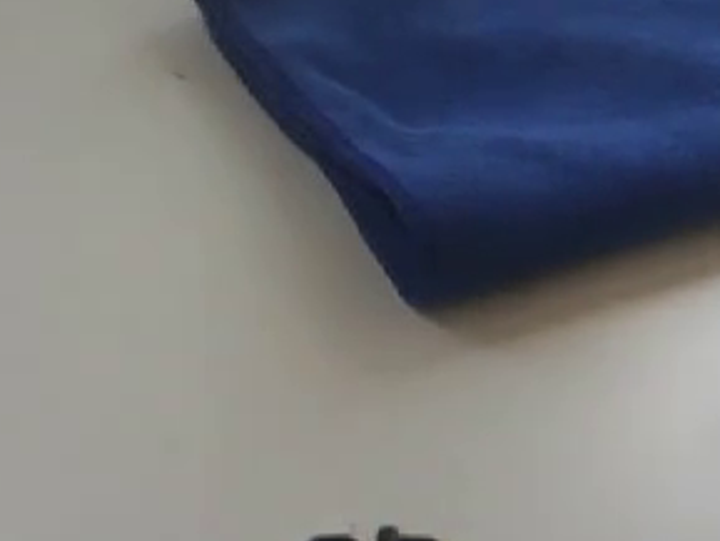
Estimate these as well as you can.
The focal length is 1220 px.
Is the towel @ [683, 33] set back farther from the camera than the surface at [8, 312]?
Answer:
Yes.
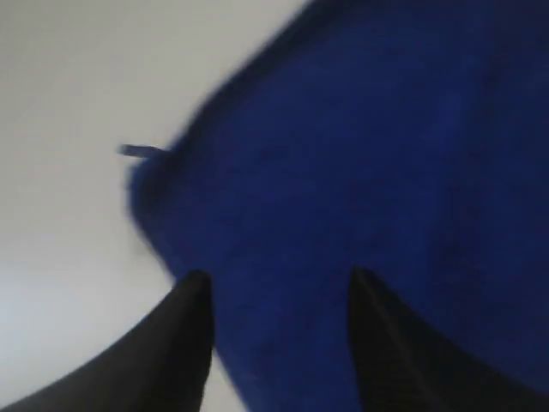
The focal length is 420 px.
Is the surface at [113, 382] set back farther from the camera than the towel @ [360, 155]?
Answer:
No.
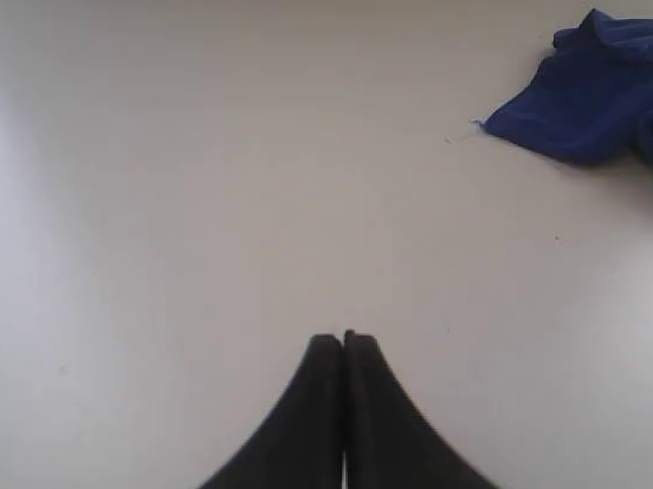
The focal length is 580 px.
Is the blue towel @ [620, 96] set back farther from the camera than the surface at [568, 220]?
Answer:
Yes.
